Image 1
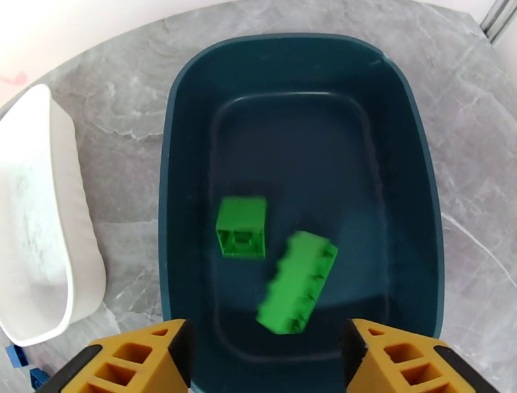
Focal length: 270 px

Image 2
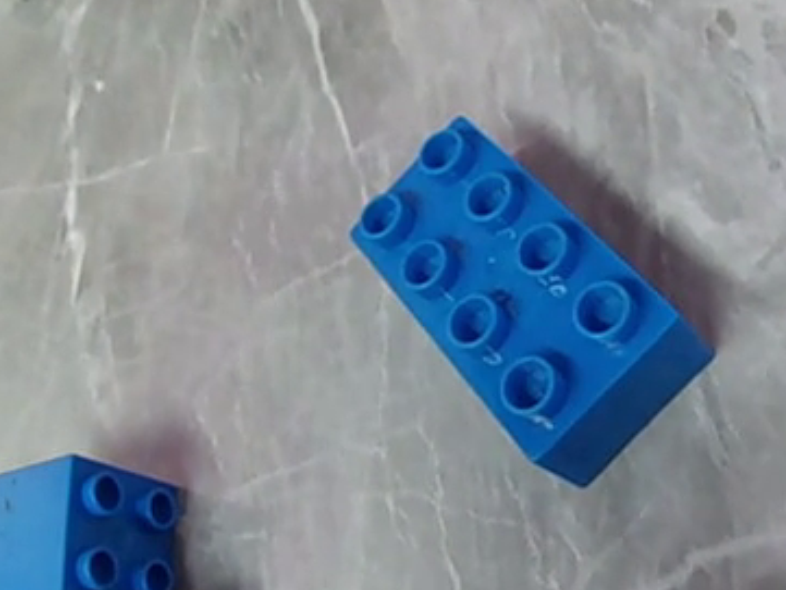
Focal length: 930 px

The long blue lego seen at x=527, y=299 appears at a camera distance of 148 mm.
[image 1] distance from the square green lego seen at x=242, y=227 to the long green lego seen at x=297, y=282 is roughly 48 mm
